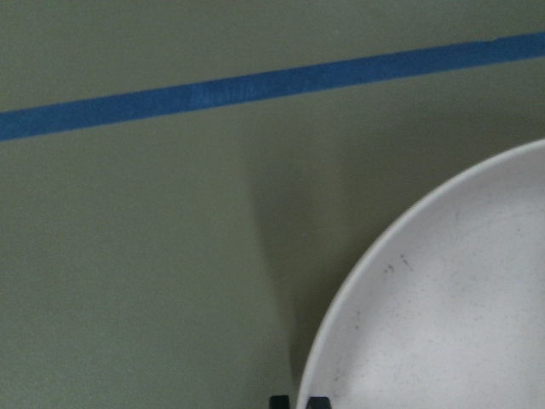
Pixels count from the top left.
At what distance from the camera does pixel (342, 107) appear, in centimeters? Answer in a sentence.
Pixel (342, 107) has a depth from the camera of 15.8 centimeters.
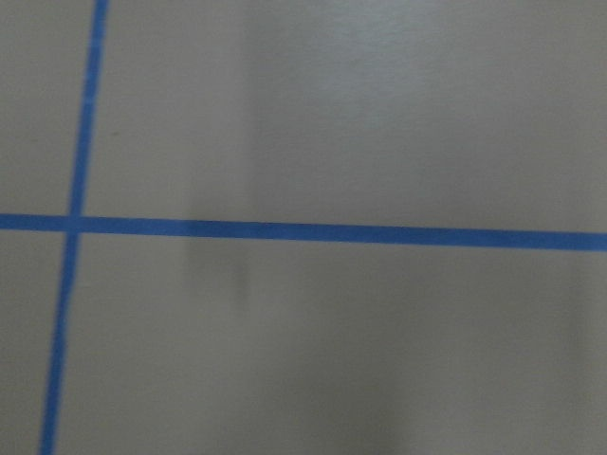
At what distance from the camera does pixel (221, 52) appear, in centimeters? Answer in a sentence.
Pixel (221, 52) has a depth from the camera of 26.7 centimeters.
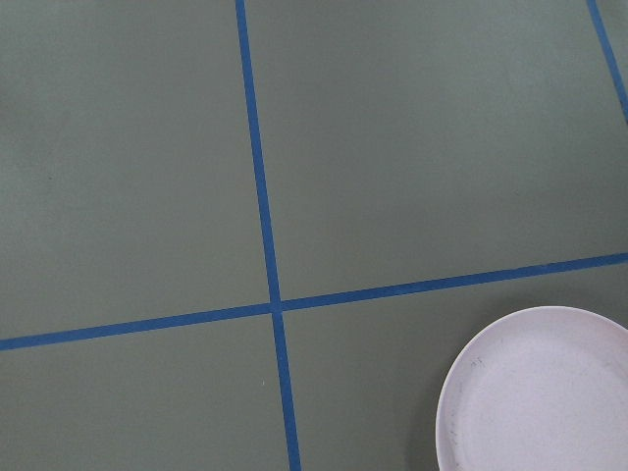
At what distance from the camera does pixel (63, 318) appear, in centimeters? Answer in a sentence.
Pixel (63, 318) has a depth from the camera of 42.8 centimeters.
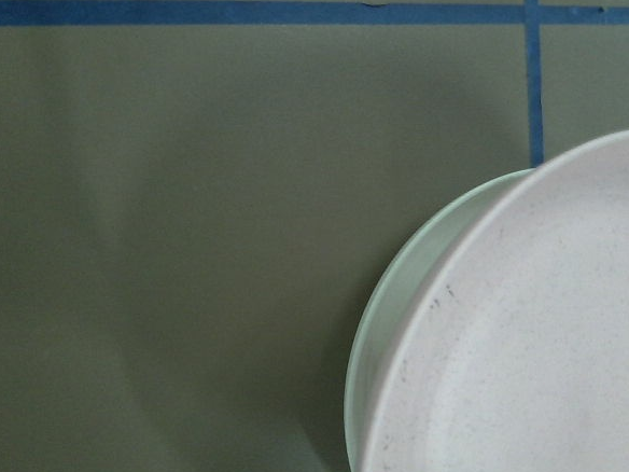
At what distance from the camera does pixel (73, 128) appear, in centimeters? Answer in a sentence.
Pixel (73, 128) has a depth from the camera of 20.2 centimeters.
